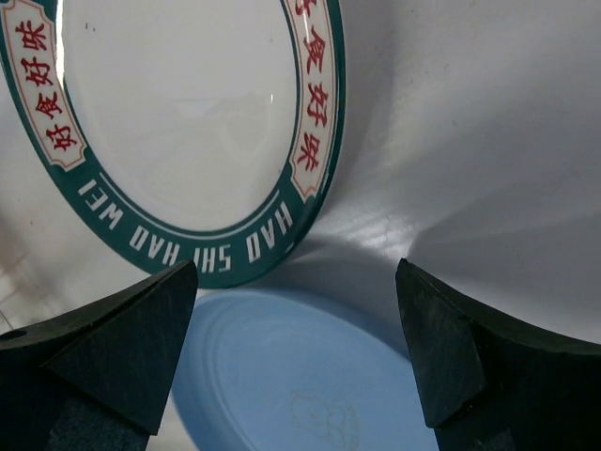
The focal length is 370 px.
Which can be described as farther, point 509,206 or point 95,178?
point 95,178

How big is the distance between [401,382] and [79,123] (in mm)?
223

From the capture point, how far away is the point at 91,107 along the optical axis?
206 mm

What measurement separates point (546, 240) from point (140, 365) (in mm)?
136

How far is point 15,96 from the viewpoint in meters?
0.205

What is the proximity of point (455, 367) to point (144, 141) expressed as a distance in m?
0.183

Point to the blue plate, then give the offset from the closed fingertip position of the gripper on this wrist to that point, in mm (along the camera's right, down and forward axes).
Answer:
(300, 377), offset (1, 68, 58)

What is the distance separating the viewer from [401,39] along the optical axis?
12.6cm

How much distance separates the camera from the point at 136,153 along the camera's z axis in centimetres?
20.4

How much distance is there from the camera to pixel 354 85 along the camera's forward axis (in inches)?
5.45

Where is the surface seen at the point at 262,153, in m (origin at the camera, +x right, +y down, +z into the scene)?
(-0.020, -0.031, 0.161)

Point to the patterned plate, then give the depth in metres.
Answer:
(178, 122), 0.180 metres

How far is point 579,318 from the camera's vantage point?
0.132m

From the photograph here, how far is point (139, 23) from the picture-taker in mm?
168

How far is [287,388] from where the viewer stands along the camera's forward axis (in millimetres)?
217

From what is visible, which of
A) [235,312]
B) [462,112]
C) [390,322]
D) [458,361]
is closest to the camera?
[458,361]

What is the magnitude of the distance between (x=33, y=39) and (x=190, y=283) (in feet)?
0.542

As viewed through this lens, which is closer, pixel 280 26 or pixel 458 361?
pixel 458 361

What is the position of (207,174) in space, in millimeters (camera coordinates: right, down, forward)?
(-50, -25, 183)
